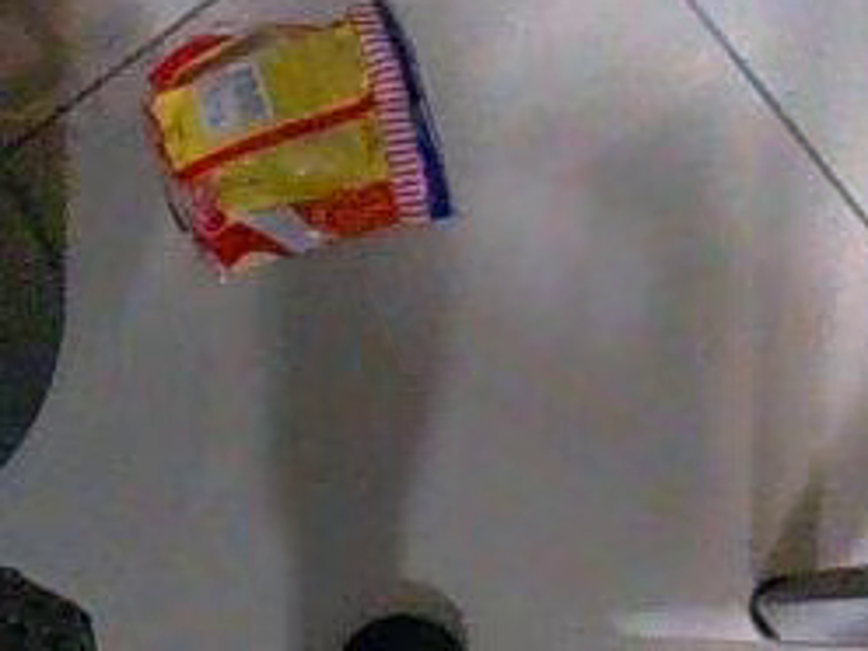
Input: Pulling the packet at (295, 127) to centre it in the picture: is the leading edge its right or left side? Answer in JSON.
Output: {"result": "right"}
Input: Scanning sideways across the image, starting from which edge, left or right, would the packet at (295, 127) turn up sooner? Answer in JSON.
Output: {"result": "left"}
